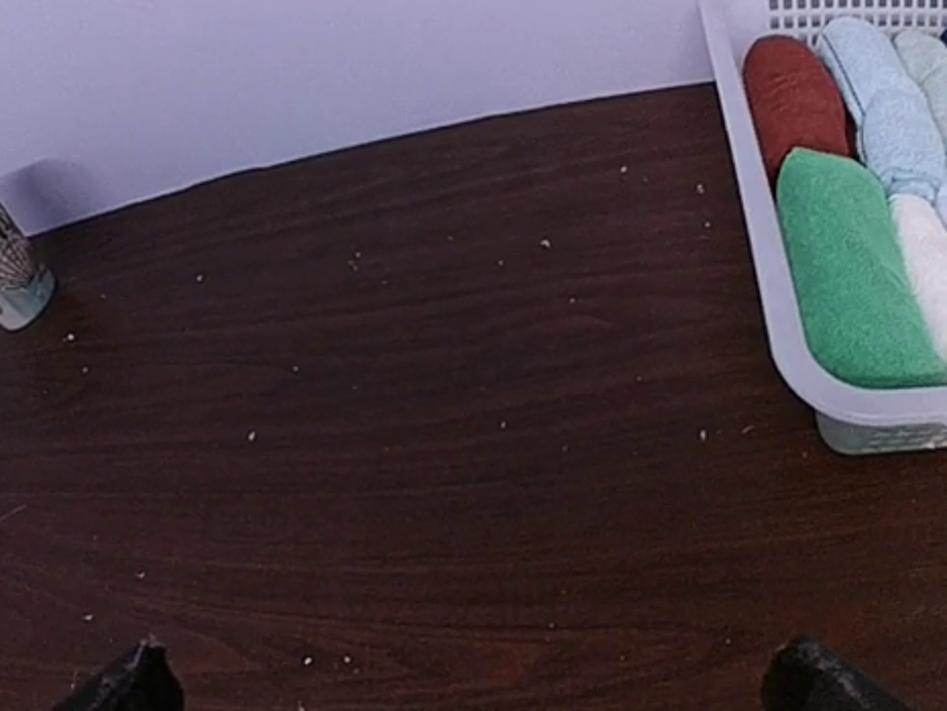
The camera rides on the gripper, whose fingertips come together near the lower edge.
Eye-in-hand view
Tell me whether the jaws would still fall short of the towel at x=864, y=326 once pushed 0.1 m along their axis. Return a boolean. true
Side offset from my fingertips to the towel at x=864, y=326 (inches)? 6.5 right
